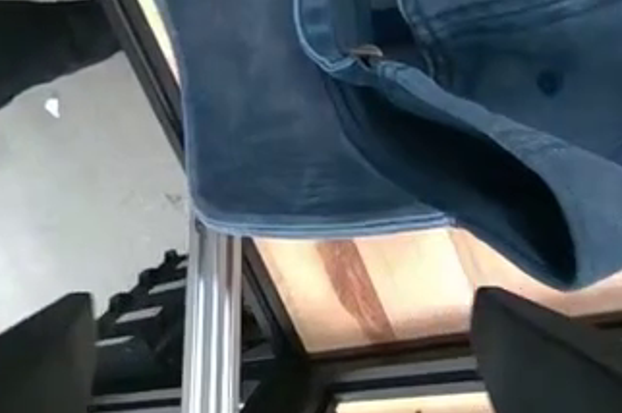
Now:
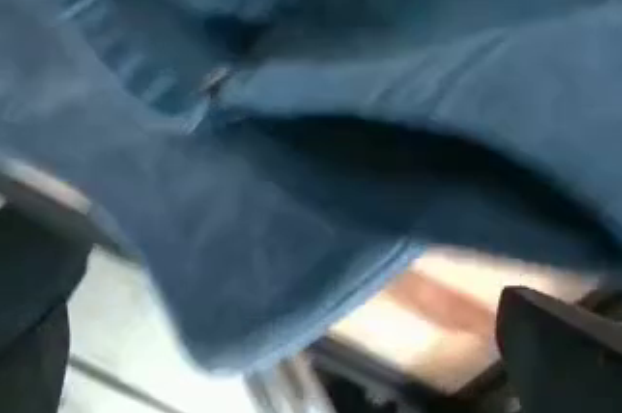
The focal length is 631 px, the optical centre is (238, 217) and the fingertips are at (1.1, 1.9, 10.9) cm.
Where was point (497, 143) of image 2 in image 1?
[555, 191]
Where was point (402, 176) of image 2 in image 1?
[457, 181]
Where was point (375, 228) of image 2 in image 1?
[420, 199]
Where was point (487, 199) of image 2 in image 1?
[507, 218]
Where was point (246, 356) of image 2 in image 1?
[269, 224]
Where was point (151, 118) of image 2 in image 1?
[305, 43]
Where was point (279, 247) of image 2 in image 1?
[333, 176]
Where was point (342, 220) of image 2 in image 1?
[399, 183]
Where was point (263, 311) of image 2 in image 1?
[297, 207]
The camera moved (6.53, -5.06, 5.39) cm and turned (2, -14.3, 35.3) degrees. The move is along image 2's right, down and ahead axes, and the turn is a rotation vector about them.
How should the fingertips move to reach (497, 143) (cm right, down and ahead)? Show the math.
In image 1: (555, 191)
Lens distortion: small
Corrected for the turn = (555, 191) rotated by (-2, 14.3, -35.3) degrees = (687, -50)
Parallax in y = -50 - 143 = -193 px
Pixels from centre = -50 - 217 = -267 px
Depth = (focal length * move down - pixels from centre * move ahead) / parallax = (631 * (-5.06) - (-267) * 5.39) / (-193) = (-3192.86 - (-1439.13)) / (-193) = -1753.73 / (-193) = 9.1 cm
Right of the camera = (x - centre x) * depth / focal length = (497 - 238) * 9.1 / 631 = 3.7 cm
Down from the camera = (y - centre y) * depth / focal length = (143 - 217) * 9.1 / 631 = -1.1 cm
From the fingertips = (right, down, depth) - fingertips = (3.7, -1.1, 9.1) - (1.1, 1.9, 10.9) = (2.6, -3.0, -1.8) cm
Is that point where the fingertips would close? no
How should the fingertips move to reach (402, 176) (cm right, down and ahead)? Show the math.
In image 1: (457, 181)
Lens distortion: small
Corrected for the turn = (457, 181) rotated by (-2, 14.3, -35.3) degrees = (577, 15)
Parallax in x = 577 - 402 = 175 px
Pixels from centre = 577 - 238 = 339 px
Depth = (focal length * move right - pixels from centre * move ahead) / parallax = (631 * 6.53 - 339 * 5.39) / 175 = (4120.43 - 1827.21) / 175 = 2293.22 / 175 = 13.1 cm
Right of the camera = (x - centre x) * depth / focal length = (402 - 238) * 13.1 / 631 = 3.4 cm
Down from the camera = (y - centre y) * depth / focal length = (176 - 217) * 13.1 / 631 = -0.9 cm
From the fingertips = (right, down, depth) - fingertips = (3.4, -0.9, 13.1) - (1.1, 1.9, 10.9) = (2.3, -2.8, 2.2) cm
Is that point where the fingertips would close? no
